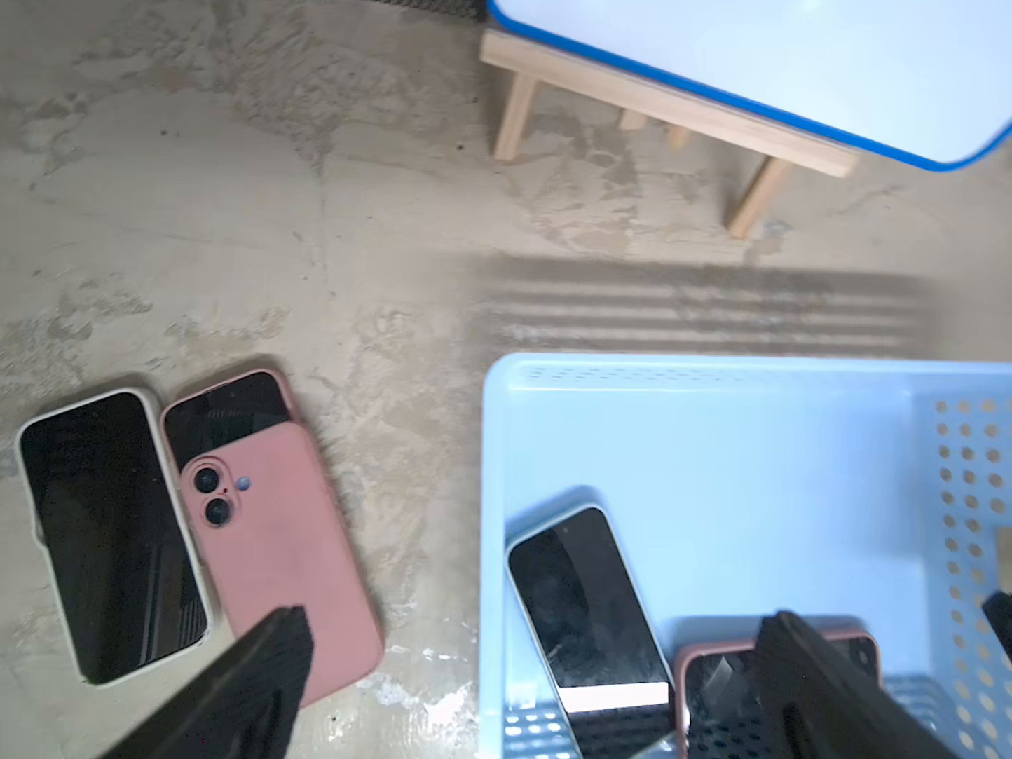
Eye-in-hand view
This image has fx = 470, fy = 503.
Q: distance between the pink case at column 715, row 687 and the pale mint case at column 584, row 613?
about 98 mm

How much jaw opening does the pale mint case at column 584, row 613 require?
about 69 mm

